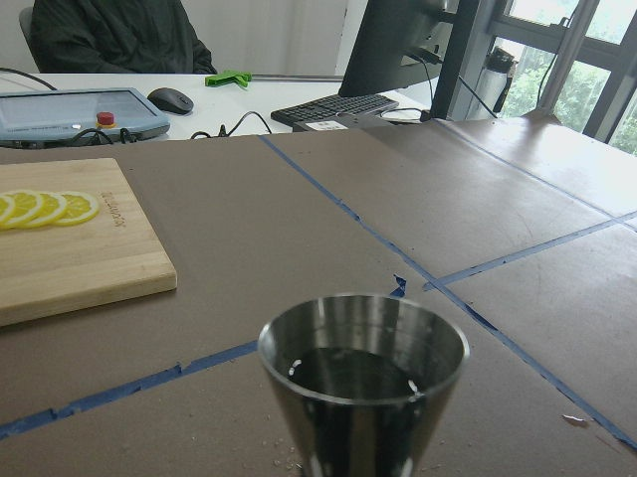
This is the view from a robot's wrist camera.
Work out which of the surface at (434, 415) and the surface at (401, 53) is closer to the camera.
the surface at (434, 415)
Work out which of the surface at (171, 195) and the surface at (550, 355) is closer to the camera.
the surface at (550, 355)
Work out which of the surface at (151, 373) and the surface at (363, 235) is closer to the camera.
the surface at (151, 373)
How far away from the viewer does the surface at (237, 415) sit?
30.6 cm
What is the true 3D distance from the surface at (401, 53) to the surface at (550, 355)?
72.2 cm
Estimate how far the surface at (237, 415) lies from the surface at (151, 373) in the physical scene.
6.9 cm
